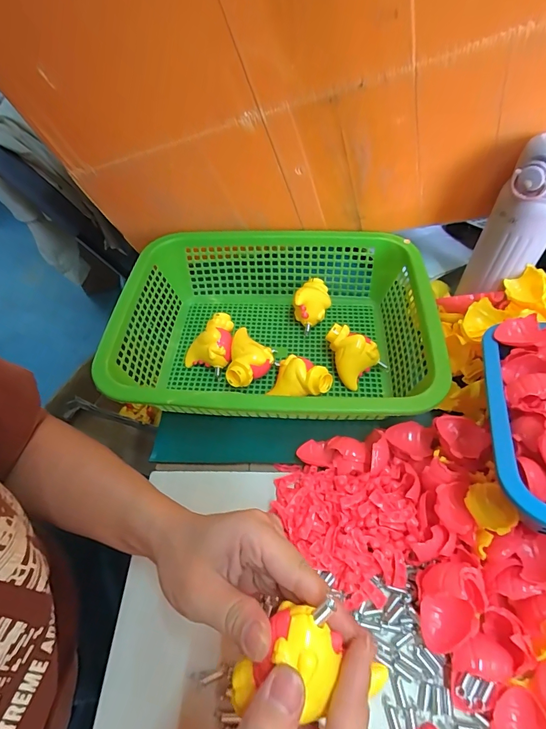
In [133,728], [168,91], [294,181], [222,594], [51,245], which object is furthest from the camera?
[51,245]

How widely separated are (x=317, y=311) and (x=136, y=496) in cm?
31.0

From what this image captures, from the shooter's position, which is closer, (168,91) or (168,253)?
(168,91)

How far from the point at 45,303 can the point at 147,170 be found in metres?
2.103

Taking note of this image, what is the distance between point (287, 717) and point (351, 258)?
46.2cm

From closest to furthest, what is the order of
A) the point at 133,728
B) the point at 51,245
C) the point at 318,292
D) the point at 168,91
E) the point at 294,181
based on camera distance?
1. the point at 133,728
2. the point at 168,91
3. the point at 294,181
4. the point at 318,292
5. the point at 51,245

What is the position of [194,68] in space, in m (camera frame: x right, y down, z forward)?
(-0.075, -0.284, 0.363)

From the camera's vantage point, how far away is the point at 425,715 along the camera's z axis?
27.8 centimetres

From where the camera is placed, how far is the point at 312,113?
1.292 ft

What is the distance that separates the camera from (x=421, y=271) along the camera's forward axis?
45.1 cm

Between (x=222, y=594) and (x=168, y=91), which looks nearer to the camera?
(x=222, y=594)

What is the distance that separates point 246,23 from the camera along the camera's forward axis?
0.313 m

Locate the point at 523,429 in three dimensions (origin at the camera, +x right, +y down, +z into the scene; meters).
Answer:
(0.195, 0.051, 0.295)

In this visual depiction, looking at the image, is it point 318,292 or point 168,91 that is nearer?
point 168,91

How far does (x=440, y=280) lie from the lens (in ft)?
1.793

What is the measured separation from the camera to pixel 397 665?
0.295 m

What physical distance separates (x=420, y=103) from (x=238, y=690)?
1.540ft

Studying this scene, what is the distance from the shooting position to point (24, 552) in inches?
9.93

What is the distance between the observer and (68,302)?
2.226m

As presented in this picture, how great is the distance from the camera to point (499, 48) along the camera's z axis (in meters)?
0.327

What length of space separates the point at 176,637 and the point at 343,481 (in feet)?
0.624

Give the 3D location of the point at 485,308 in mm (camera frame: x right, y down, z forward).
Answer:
(246, -65, 439)

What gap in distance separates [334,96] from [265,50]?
0.246 feet
